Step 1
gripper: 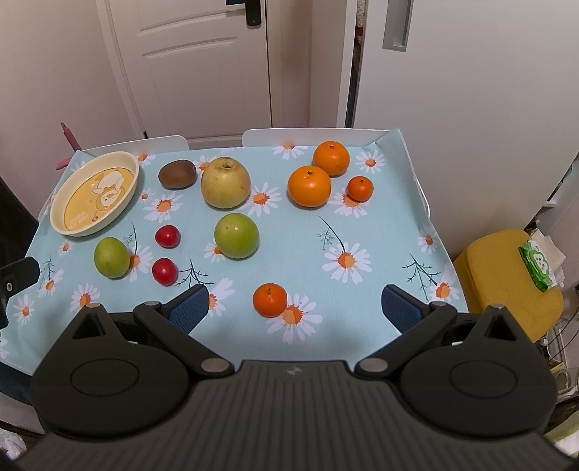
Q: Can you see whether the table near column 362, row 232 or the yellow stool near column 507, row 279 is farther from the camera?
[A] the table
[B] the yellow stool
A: B
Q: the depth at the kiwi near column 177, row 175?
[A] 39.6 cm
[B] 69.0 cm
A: A
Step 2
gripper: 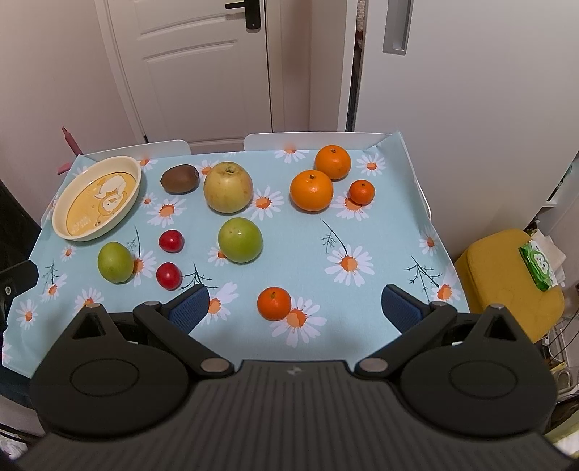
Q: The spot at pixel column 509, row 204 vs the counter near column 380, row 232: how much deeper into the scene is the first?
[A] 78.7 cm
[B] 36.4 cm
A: B
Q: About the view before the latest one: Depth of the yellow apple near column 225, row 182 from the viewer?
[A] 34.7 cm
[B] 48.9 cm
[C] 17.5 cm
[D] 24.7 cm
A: A
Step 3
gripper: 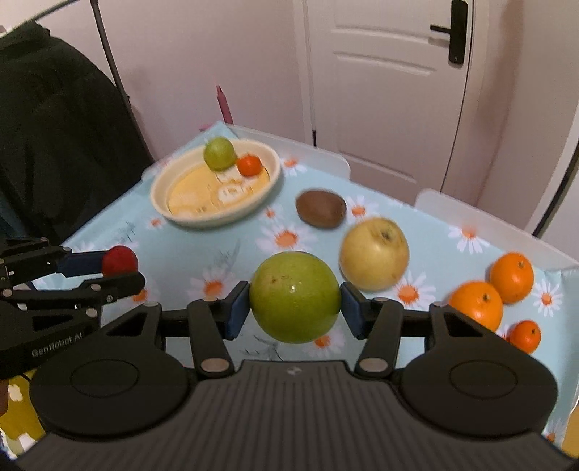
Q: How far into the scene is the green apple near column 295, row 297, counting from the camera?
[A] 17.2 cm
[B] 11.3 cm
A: B
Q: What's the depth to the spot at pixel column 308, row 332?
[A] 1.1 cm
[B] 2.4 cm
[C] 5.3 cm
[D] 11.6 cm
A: D
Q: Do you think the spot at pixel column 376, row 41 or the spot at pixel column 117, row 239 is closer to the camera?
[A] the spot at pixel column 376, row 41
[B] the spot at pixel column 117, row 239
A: B
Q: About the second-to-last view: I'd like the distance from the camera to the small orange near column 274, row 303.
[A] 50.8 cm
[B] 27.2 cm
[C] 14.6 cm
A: B
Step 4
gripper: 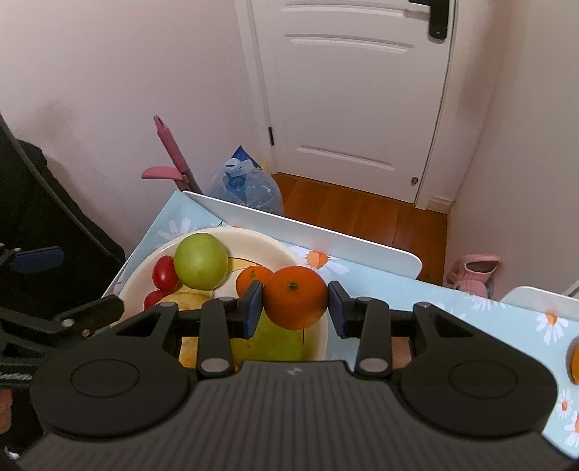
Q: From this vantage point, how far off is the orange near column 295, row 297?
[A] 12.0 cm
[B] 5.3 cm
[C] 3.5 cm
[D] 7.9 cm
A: A
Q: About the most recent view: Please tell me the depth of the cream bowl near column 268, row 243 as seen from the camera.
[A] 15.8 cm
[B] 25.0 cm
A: B
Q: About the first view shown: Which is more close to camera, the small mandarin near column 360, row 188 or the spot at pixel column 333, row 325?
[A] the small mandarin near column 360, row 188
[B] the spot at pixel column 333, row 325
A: B
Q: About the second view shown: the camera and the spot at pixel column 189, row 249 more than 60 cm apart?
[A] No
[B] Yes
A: A
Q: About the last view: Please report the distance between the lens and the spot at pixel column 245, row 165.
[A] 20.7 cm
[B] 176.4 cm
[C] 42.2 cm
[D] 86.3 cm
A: D
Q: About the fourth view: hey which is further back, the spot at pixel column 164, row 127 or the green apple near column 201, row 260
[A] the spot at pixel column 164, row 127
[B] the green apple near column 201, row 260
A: A
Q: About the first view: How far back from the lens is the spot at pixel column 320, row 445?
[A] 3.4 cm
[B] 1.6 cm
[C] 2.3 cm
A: A
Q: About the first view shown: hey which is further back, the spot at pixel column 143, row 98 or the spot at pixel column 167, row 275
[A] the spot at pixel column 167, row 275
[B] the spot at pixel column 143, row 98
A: B
